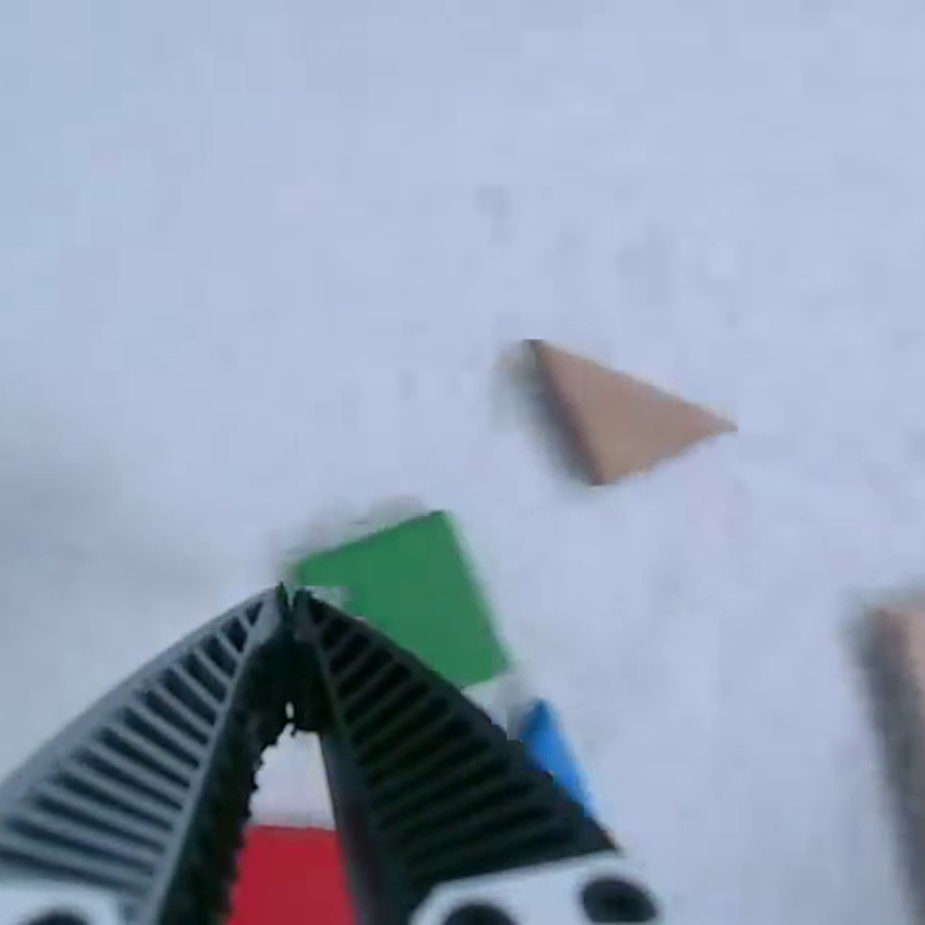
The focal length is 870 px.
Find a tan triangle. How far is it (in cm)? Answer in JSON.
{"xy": [627, 424], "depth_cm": 18.8}
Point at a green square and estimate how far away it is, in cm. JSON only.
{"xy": [403, 577], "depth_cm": 18.1}
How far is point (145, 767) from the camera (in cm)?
9.2
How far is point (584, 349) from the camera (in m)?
0.195
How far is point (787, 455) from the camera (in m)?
0.193
